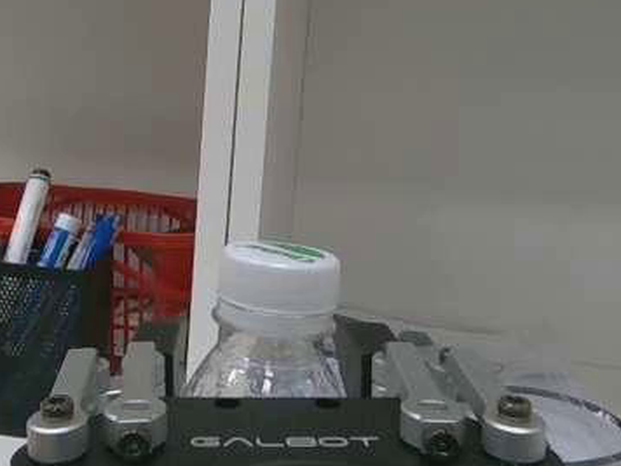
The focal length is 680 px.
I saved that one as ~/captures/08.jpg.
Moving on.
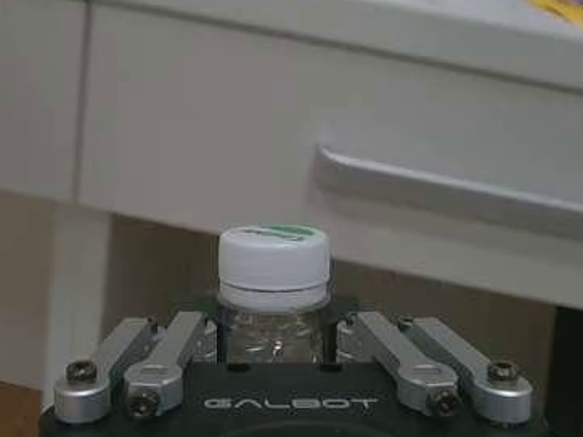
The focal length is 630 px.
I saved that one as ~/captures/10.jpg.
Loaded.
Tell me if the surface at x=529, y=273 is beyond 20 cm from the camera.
yes
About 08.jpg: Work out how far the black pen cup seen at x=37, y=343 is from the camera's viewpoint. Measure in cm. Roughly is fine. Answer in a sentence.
The camera is 40 cm from the black pen cup seen at x=37, y=343.
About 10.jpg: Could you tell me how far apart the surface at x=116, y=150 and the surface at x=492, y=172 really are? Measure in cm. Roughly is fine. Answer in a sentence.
My estimate is 21 cm.
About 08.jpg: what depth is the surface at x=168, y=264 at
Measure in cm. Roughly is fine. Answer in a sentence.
That's 48 cm.
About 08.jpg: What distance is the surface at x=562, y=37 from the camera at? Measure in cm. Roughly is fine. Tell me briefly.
Maybe 59 cm.
